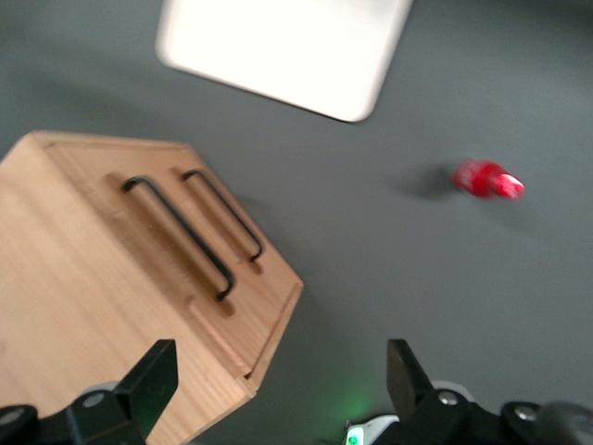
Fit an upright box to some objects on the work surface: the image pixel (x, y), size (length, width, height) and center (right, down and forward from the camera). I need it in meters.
red plastic bottle: [483, 179]; [0.049, 0.046, 0.160]; [0.262, -0.063, 0.505] m

